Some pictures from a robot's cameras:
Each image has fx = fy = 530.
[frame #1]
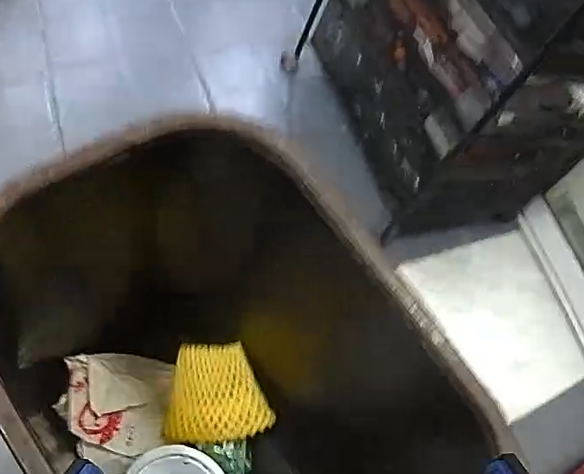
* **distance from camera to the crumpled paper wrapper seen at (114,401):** 460 mm
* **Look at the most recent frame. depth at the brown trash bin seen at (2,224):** 237 mm
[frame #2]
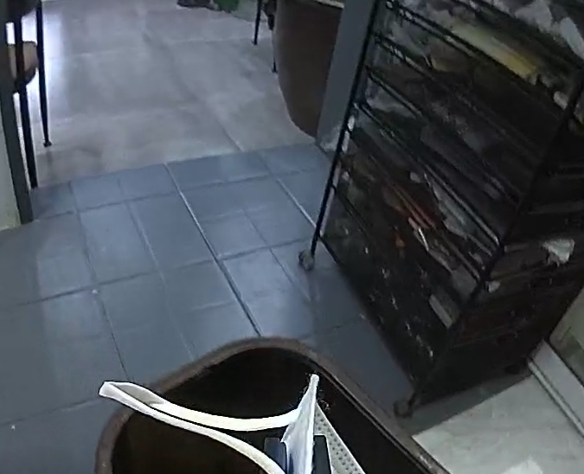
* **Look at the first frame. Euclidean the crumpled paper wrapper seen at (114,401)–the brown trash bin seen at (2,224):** 276 mm
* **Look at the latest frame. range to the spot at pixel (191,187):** 1506 mm
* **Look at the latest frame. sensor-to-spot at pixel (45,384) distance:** 931 mm
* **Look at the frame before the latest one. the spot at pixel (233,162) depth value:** 321 mm
